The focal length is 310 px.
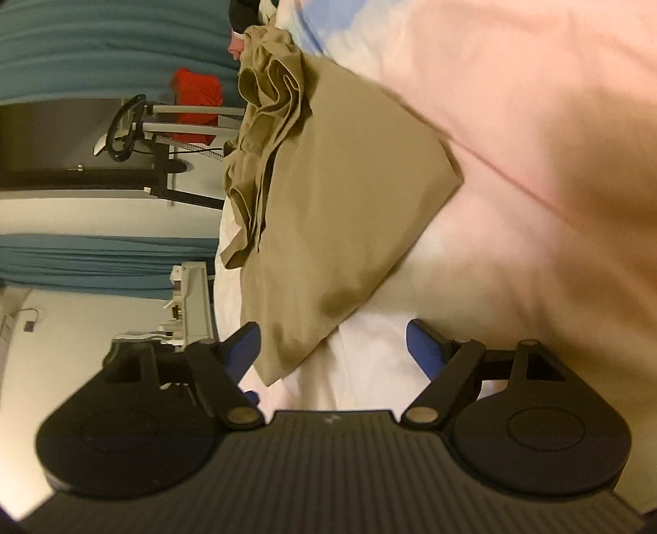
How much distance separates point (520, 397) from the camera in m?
0.055

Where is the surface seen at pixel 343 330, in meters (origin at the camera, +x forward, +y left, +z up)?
(0.217, -0.007, -0.053)

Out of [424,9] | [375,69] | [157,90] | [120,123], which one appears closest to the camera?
[424,9]

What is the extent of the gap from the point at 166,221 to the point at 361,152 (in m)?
1.911

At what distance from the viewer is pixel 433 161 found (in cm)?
13.6

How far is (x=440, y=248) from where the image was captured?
0.140 meters

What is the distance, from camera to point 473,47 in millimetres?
111

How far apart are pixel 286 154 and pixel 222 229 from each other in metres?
0.400

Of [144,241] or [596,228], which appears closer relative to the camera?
[596,228]

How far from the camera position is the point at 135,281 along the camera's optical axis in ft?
5.939

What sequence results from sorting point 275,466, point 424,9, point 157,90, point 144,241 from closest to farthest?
point 275,466, point 424,9, point 157,90, point 144,241

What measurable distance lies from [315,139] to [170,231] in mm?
1889

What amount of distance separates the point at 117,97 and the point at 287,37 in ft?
4.252

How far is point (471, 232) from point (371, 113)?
100 millimetres

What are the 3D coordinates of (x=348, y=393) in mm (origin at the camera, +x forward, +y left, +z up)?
(211, -10, -102)

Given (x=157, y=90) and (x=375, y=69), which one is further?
(x=157, y=90)

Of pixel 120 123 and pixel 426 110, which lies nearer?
pixel 426 110

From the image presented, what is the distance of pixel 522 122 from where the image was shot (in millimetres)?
98

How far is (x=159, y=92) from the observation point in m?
1.126

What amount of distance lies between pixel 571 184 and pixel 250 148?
0.311m

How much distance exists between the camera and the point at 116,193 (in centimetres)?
153.1

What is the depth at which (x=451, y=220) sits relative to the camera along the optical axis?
0.437 feet

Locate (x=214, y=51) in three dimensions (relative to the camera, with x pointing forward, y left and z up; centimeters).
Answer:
(112.7, 56.8, 96.6)
